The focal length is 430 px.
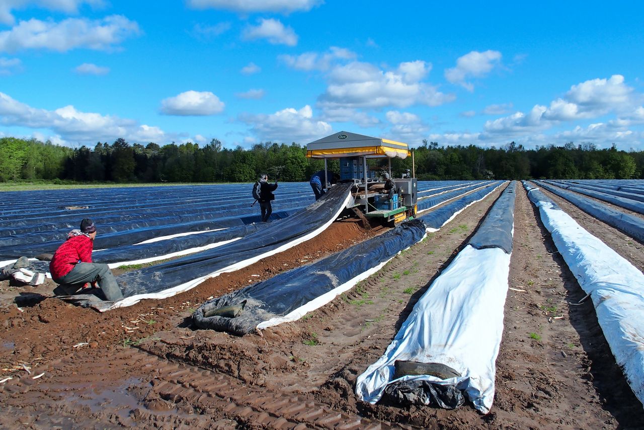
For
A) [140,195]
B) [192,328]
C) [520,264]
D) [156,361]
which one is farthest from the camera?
[140,195]

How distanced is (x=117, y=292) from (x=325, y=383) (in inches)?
140

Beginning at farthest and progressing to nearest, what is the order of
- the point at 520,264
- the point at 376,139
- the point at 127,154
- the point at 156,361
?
the point at 127,154 > the point at 376,139 > the point at 520,264 > the point at 156,361

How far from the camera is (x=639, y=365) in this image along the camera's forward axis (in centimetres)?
355

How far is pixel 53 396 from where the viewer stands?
12.1 ft

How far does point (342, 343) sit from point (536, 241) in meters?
8.17

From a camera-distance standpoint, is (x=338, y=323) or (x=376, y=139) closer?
(x=338, y=323)

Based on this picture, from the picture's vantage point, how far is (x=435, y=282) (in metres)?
5.91

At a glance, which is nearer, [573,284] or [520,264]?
[573,284]

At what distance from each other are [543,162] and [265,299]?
80.3m

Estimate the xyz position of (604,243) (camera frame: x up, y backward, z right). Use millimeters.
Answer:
(-645, -9719, 6409)

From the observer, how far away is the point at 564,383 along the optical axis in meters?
3.80

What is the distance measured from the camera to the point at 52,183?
5709 centimetres

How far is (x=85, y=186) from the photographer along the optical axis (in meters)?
49.1

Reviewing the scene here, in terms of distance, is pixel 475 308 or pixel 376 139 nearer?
pixel 475 308

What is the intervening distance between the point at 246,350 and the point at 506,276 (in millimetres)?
4302

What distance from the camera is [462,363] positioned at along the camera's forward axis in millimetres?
3631

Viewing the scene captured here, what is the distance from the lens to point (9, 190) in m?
38.9

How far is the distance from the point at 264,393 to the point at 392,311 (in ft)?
8.53

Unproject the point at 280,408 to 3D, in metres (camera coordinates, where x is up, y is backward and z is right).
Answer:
(-1.53, -3.39, -0.32)

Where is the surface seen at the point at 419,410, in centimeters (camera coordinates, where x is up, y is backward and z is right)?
(-146, -321, 73)

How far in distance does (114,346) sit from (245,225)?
788cm

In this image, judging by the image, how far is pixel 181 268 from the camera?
271 inches
